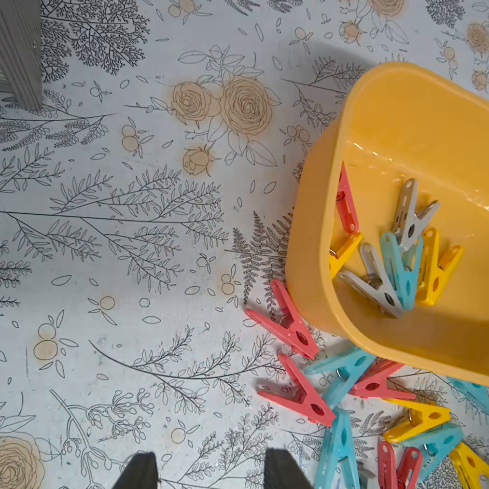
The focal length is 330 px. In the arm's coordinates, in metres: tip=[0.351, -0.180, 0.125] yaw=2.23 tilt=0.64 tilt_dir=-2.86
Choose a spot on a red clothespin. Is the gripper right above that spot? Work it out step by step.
Red clothespin: at (292, 333)
Where the gripper would land: (156, 387)
Offset right in the picture: about 0.087 m
Offset up in the picture: about 0.030 m
Picture right, in the arm's axes = (cos(yaw), sin(yaw)) = (cos(2.23), sin(2.23)) = (-0.612, 0.790)
Picture up, in the arm's axes = (-sin(yaw), cos(yaw)) = (-0.790, -0.612)
Move = offset right * picture right + offset up * picture up = 0.087 * (-0.612, 0.790) + 0.030 * (-0.790, -0.612) = (-0.077, 0.050) m
New position = tip + move = (0.351, -0.180) + (-0.077, 0.050) = (0.274, -0.130) m
Length of the move = sqrt((-0.077)^2 + 0.050^2) = 0.092 m
Lined up (within 0.02 m)? 0.092 >= 0.02, so no
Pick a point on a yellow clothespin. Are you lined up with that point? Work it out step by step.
Yellow clothespin: at (437, 267)
Where the gripper would land: (156, 387)
Offset right in the picture: about 0.211 m
Offset up in the picture: about 0.075 m
Picture right, in the arm's axes = (cos(yaw), sin(yaw)) = (cos(2.23), sin(2.23)) = (-0.612, 0.790)
Picture up, in the arm's axes = (-sin(yaw), cos(yaw)) = (-0.790, -0.612)
Move = offset right * picture right + offset up * picture up = 0.211 * (-0.612, 0.790) + 0.075 * (-0.790, -0.612) = (-0.188, 0.121) m
New position = tip + move = (0.351, -0.180) + (-0.188, 0.121) = (0.163, -0.059) m
Length of the move = sqrt((-0.188)^2 + 0.121^2) = 0.224 m
Lined up (within 0.02 m)? 0.224 >= 0.02, so no
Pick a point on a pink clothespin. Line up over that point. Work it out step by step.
Pink clothespin: at (372, 383)
Where the gripper would land: (156, 387)
Offset right in the picture: about 0.155 m
Offset up in the picture: about -0.005 m
Picture right, in the arm's axes = (cos(yaw), sin(yaw)) = (cos(2.23), sin(2.23)) = (-0.612, 0.790)
Picture up, in the arm's axes = (-sin(yaw), cos(yaw)) = (-0.790, -0.612)
Move = offset right * picture right + offset up * picture up = 0.155 * (-0.612, 0.790) + (-0.005) * (-0.790, -0.612) = (-0.091, 0.126) m
New position = tip + move = (0.351, -0.180) + (-0.091, 0.126) = (0.260, -0.054) m
Length of the move = sqrt((-0.091)^2 + 0.126^2) = 0.155 m
Lined up before moving (within 0.02 m)? 0.155 >= 0.02, so no
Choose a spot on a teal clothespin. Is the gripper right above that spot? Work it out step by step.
Teal clothespin: at (337, 454)
Where the gripper would land: (156, 387)
Offset right in the picture: about 0.121 m
Offset up in the picture: about -0.045 m
Picture right, in the arm's axes = (cos(yaw), sin(yaw)) = (cos(2.23), sin(2.23)) = (-0.612, 0.790)
Picture up, in the arm's axes = (-sin(yaw), cos(yaw)) = (-0.790, -0.612)
Move = offset right * picture right + offset up * picture up = 0.121 * (-0.612, 0.790) + (-0.045) * (-0.790, -0.612) = (-0.039, 0.123) m
New position = tip + move = (0.351, -0.180) + (-0.039, 0.123) = (0.312, -0.057) m
Length of the move = sqrt((-0.039)^2 + 0.123^2) = 0.129 m
Lined up (within 0.02 m)? 0.129 >= 0.02, so no
